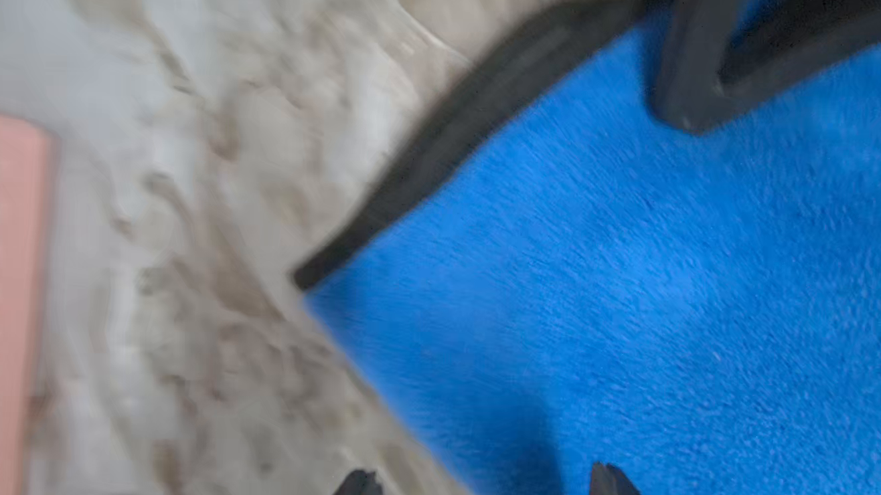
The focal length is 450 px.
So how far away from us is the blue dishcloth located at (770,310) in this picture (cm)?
12.7cm.

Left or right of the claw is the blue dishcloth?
Right.

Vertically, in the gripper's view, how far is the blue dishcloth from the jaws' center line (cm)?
1.3cm up.

